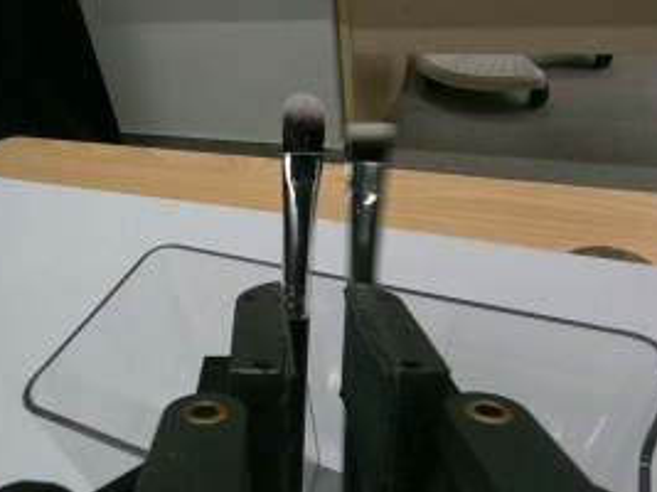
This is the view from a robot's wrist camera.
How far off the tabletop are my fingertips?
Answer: 10.8 cm.
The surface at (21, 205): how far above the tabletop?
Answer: 0.0 cm.
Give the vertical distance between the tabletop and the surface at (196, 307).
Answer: 8.1 cm.
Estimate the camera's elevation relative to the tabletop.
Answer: 19.0 cm.
